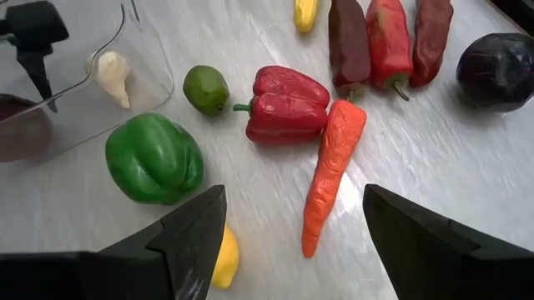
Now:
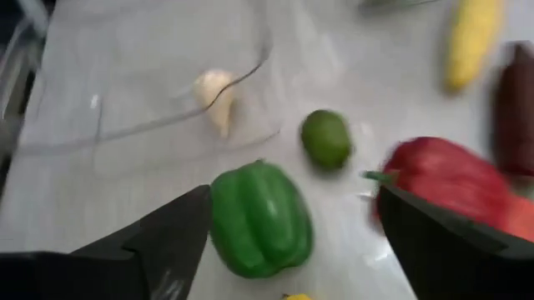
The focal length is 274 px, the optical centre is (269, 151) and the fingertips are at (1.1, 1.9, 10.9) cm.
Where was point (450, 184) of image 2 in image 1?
[284, 98]
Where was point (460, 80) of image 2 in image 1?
[305, 24]
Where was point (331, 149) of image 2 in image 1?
[206, 94]
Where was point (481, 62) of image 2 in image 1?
[318, 5]
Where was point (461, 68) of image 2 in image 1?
[302, 13]
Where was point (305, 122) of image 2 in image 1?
[185, 78]
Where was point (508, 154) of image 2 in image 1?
[336, 72]
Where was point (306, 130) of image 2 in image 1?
[185, 84]
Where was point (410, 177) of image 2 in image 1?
[258, 98]
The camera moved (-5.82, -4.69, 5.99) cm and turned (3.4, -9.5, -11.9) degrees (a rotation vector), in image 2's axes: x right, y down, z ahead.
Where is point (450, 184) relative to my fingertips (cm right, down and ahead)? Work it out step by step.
Same point in image 1: (284, 98)
Lens distortion: small
Without the rotation = (284, 98) rotated by (-3.4, 9.5, 11.9) degrees = (339, 123)
Shift in x = 339 − 450 = -111 px
Pixels from centre = 339 − 269 = 70 px
Depth = (focal length × move right − pixels from centre × move ahead) / shift = (274 × (-5.82) − 70 × 5.99) / (-111) = (-1594.68 − 419.3) / (-111) = -2013.98 / (-111) = 18.1 cm
Right of the camera = (x − centre x) × depth / focal length = (450 − 269) × 18.1 / 274 = 12.0 cm
Down from the camera = (y − centre y) × depth / focal length = (184 − 151) × 18.1 / 274 = 2.2 cm
Offset = (right, down, depth) − fingertips = (12.0, 2.2, 18.1) − (1.1, 1.9, 10.9) = (10.9, 0.3, 7.2) cm
Between the fingers? no
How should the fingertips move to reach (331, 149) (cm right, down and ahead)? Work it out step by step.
Same point in image 1: (206, 94)
Lens distortion: small
Without the rotation = (206, 94) rotated by (-3.4, 9.5, 11.9) degrees = (264, 105)
Shift in x = 264 − 331 = -67 px
Pixels from centre = 264 − 269 = -5 px
Depth = (focal length × move right − pixels from centre × move ahead) / shift = (274 × (-5.82) − (-5) × 5.99) / (-67) = (-1594.68 − (-29.95)) / (-67) = -1564.73 / (-67) = 23.4 cm
Right of the camera = (x − centre x) × depth / focal length = (331 − 269) × 23.4 / 274 = 5.3 cm
Down from the camera = (y − centre y) × depth / focal length = (149 − 151) × 23.4 / 274 = -0.2 cm
Offset = (right, down, depth) − fingertips = (5.3, -0.2, 23.4) − (1.1, 1.9, 10.9) = (4.2, -2.1, 12.5) cm
Between the fingers? no
